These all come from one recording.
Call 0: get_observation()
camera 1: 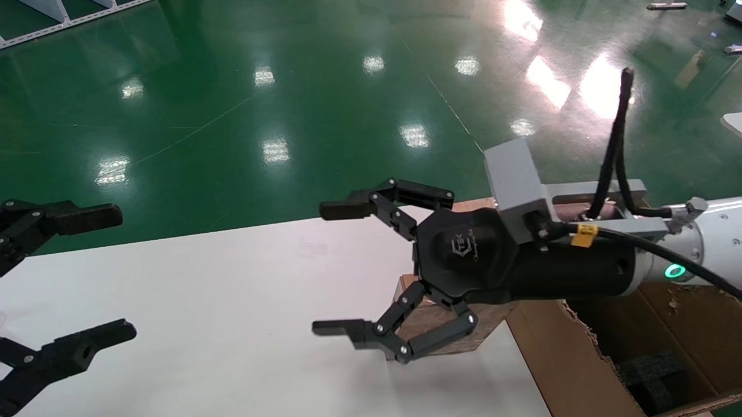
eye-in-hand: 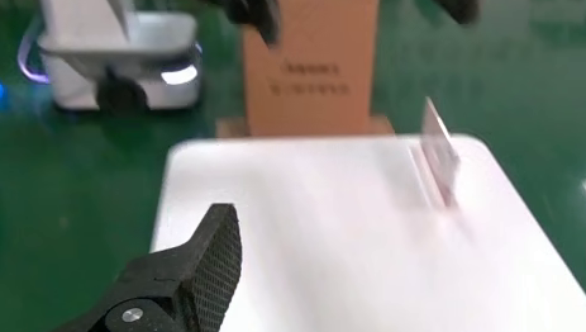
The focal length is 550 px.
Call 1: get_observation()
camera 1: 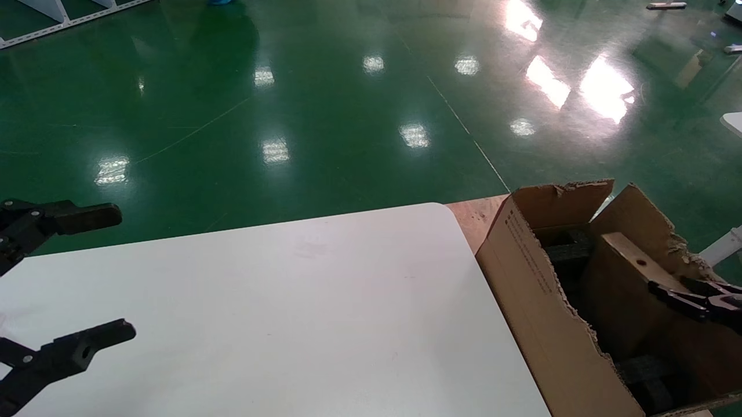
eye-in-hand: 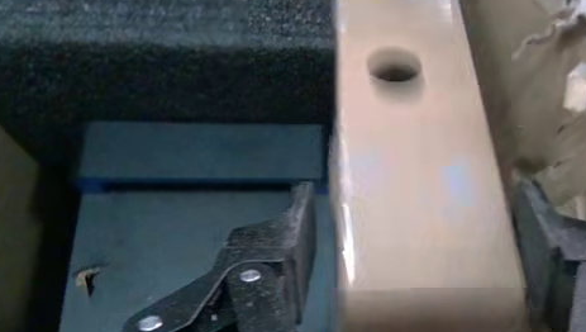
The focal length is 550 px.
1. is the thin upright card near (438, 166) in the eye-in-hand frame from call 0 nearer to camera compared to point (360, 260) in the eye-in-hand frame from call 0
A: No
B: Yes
A
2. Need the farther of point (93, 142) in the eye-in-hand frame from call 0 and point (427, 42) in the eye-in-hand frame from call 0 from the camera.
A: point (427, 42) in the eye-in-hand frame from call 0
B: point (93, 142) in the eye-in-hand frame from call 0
A
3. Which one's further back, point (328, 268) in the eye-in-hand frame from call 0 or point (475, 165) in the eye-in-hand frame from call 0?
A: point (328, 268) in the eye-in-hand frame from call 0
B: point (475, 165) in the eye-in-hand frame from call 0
B
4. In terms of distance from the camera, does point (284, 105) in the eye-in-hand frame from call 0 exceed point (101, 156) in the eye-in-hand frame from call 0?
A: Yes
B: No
B
